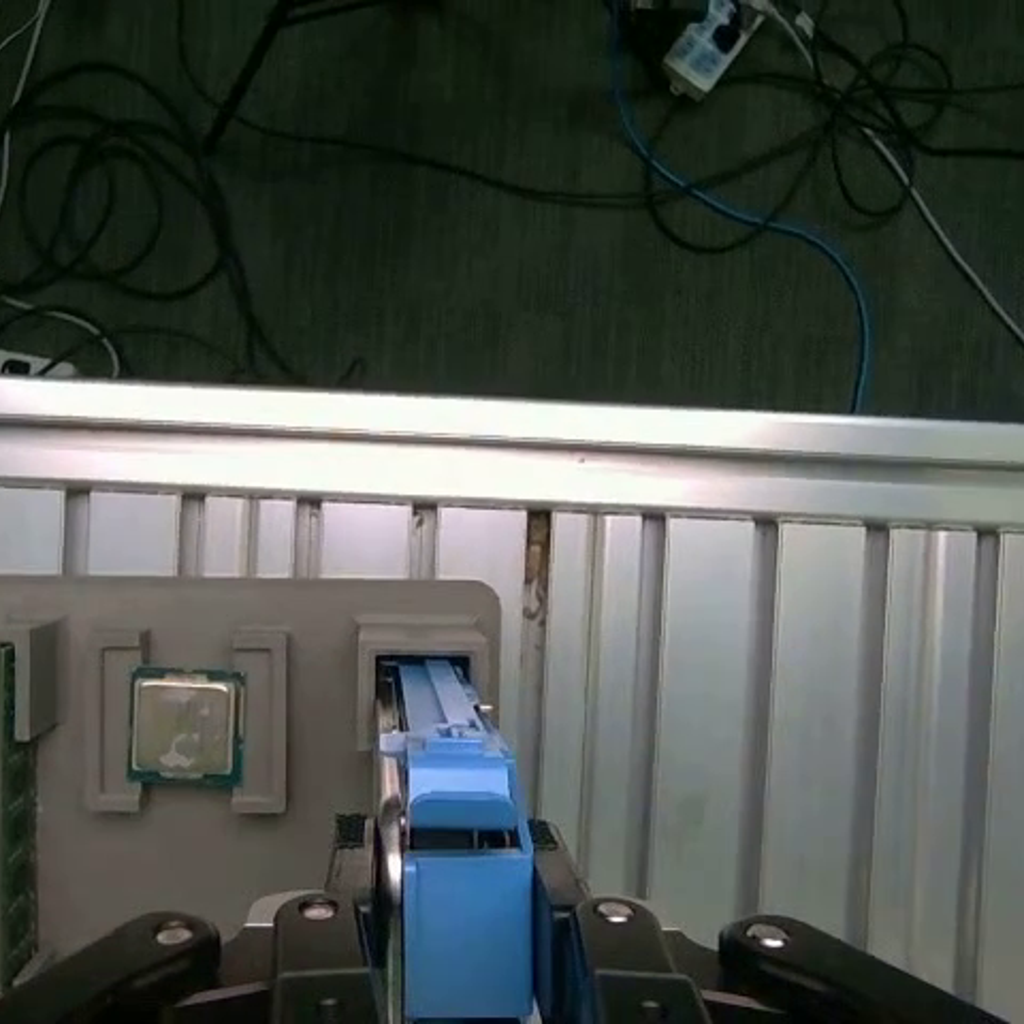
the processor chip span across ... 4 cm
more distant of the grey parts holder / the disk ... The grey parts holder
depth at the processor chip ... 27 cm
